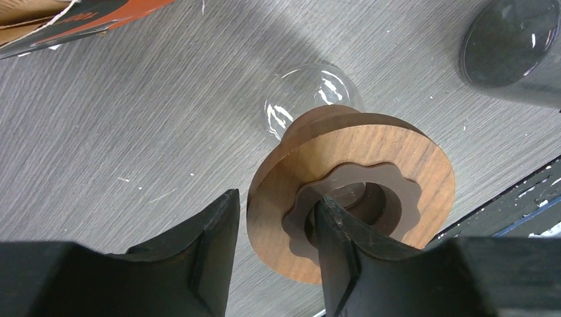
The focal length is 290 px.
Prompt: fingertips—the box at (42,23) distance? Use cm. Return JSON.
Response: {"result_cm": 11.4}

